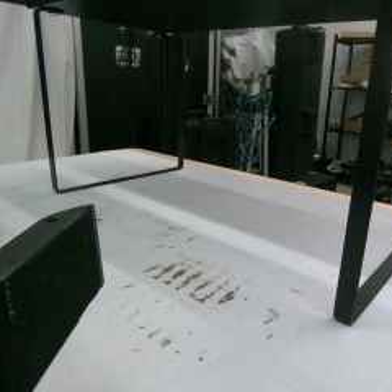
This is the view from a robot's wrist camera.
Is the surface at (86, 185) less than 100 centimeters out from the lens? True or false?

true

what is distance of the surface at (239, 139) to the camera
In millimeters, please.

2418 millimeters

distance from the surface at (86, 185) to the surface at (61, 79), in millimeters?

1193 millimeters

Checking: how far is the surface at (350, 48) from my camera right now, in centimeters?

277.6 centimeters

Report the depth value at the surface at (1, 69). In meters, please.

1.385 meters

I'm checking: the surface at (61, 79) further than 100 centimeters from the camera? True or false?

true

